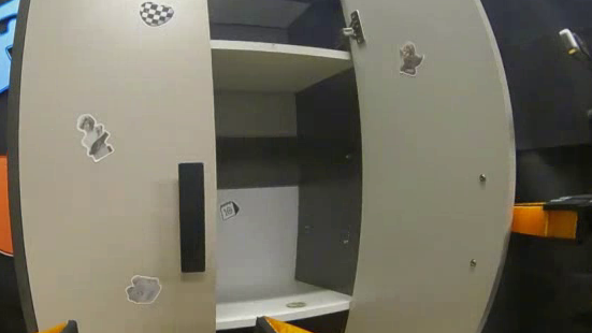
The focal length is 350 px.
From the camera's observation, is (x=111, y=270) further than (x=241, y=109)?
No

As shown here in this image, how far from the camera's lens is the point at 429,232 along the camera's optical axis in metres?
0.39

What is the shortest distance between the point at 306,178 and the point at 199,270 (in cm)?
38.8

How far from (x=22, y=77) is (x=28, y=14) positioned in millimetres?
108

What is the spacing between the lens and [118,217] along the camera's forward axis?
0.36 metres

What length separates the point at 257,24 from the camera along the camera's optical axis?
2.282 ft

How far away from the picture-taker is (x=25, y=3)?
303 mm

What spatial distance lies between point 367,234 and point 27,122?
50.0 cm

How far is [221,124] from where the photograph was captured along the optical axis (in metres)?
0.71

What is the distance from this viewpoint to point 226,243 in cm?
71.9

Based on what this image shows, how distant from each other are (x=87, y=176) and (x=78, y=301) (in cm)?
18.8

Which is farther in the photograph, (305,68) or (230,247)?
(230,247)

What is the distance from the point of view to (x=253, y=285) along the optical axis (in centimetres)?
73.1

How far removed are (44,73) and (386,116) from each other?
0.45 metres

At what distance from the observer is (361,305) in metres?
0.51

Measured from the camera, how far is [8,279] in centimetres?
60.8

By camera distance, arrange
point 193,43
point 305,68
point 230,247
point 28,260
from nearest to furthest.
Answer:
point 28,260 < point 193,43 < point 305,68 < point 230,247

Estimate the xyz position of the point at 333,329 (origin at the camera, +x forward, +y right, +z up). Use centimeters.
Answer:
(56.5, 9.1, -32.5)

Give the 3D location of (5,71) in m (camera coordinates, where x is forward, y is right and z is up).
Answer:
(0.639, -0.737, 0.311)

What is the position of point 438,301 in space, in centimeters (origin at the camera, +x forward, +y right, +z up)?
(36.2, 18.5, -17.1)

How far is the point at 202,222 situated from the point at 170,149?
10.8cm

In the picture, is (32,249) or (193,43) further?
(193,43)

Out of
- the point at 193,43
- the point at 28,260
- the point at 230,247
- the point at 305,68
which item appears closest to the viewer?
the point at 28,260
